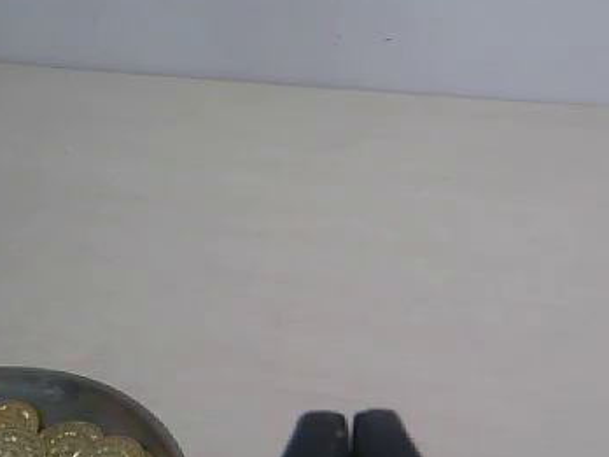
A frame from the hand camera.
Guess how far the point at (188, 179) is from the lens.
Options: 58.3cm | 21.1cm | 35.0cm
58.3cm
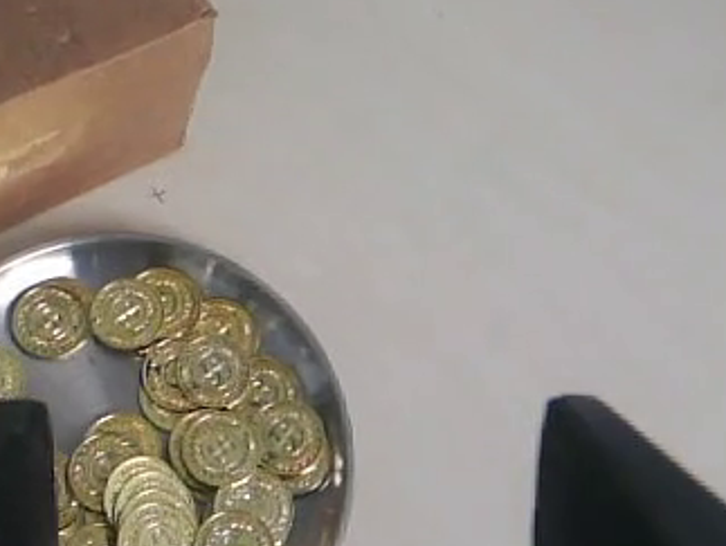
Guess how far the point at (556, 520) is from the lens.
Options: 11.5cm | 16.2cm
11.5cm
